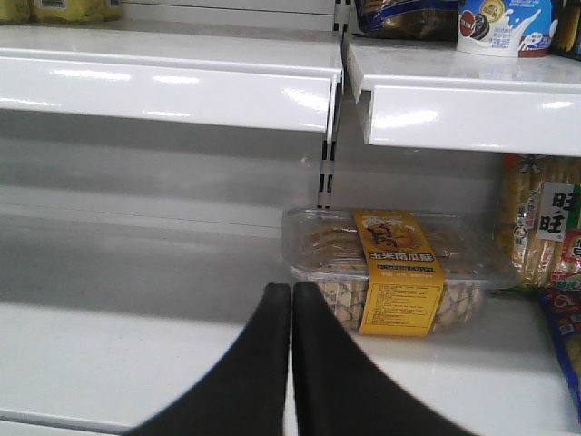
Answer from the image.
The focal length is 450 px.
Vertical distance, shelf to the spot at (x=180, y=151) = 12.8 cm
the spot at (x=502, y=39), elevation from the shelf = 30.8 cm
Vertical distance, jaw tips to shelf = 25.2 cm
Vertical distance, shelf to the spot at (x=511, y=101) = 29.0 cm
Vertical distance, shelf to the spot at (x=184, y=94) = 28.1 cm
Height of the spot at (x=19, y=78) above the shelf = 28.5 cm
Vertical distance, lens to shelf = 32.9 cm
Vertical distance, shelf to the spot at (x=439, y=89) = 29.3 cm
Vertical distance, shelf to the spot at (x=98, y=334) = 0.0 cm
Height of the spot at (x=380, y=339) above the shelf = 0.0 cm
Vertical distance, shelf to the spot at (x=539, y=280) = 2.6 cm
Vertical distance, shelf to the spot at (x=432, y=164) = 13.4 cm
